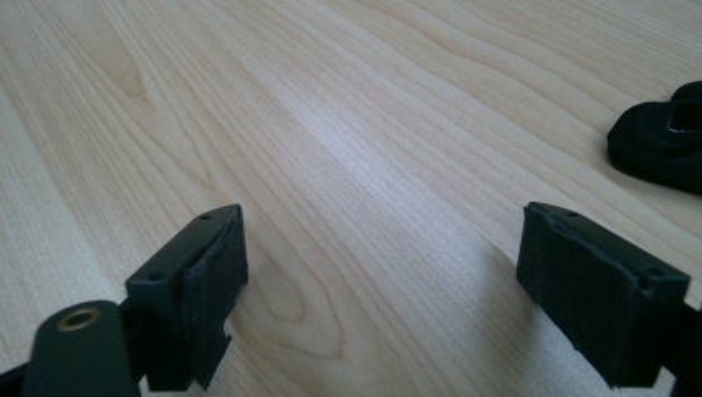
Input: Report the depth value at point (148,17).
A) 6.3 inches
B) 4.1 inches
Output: A)
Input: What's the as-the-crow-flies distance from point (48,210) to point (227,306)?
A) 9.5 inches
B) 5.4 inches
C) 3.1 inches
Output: C)
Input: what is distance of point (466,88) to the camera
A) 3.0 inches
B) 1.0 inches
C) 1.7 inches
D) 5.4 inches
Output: D)
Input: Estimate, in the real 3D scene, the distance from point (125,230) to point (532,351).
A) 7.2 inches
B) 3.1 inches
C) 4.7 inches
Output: C)
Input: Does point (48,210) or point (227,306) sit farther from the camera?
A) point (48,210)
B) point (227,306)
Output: A)
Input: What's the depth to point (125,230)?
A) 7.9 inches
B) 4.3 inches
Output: B)
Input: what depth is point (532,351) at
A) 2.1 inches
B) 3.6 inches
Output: B)
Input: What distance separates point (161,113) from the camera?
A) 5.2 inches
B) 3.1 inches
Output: A)
